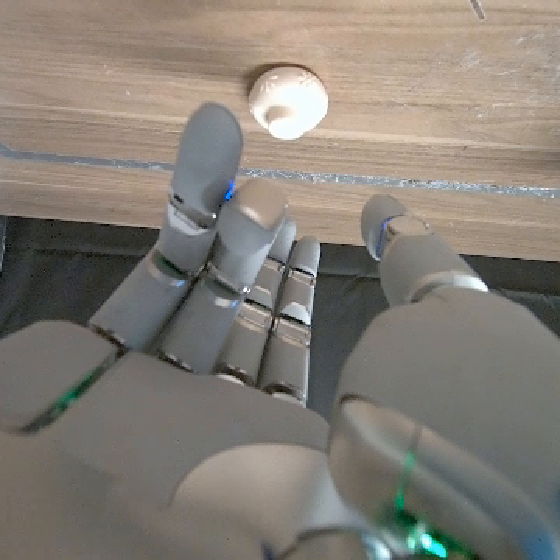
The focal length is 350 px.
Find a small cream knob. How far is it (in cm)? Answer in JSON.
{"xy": [288, 98], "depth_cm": 21.4}
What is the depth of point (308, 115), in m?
0.222
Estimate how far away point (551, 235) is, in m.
0.465
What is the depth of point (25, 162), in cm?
38.1
